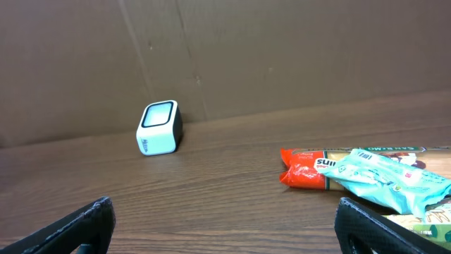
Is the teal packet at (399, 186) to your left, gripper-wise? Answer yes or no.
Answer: no
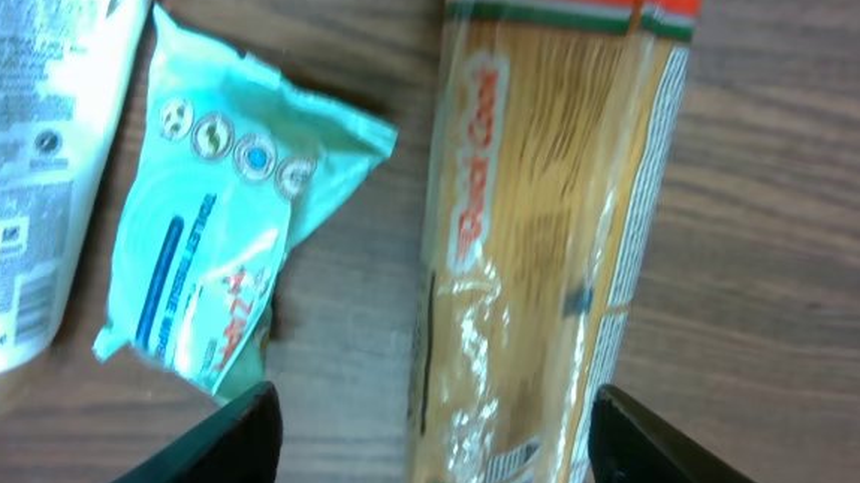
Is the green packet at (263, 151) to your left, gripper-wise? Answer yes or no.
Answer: yes
